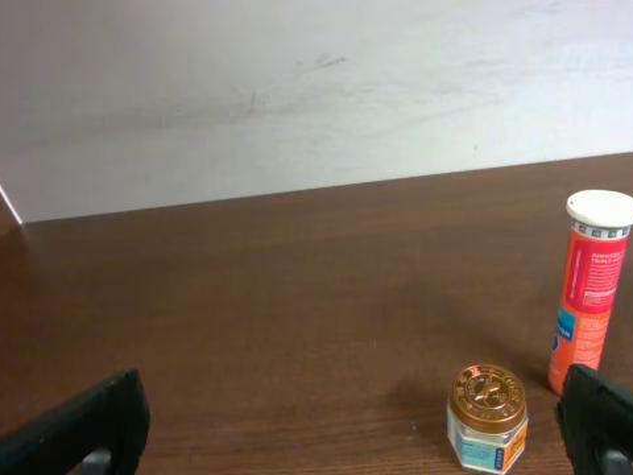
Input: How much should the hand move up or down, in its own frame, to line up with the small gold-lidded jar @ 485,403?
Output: 0.102 metres down
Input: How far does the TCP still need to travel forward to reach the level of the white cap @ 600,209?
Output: 0.133 metres
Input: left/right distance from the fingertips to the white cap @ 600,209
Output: 0.125 metres to the right
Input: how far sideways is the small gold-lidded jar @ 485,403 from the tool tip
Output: 0.067 metres to the right
